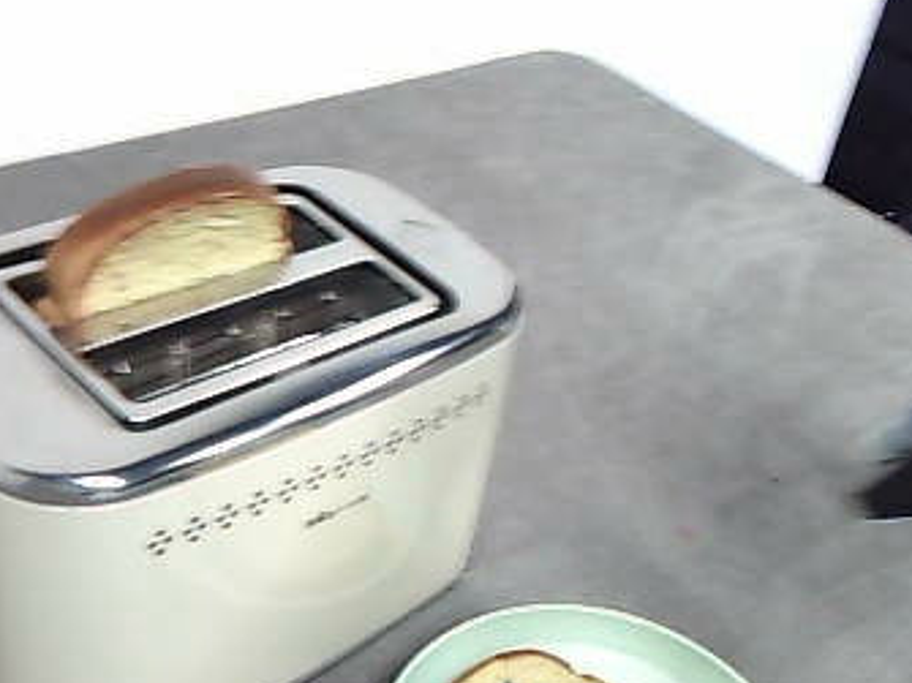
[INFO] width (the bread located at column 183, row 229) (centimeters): 4.1
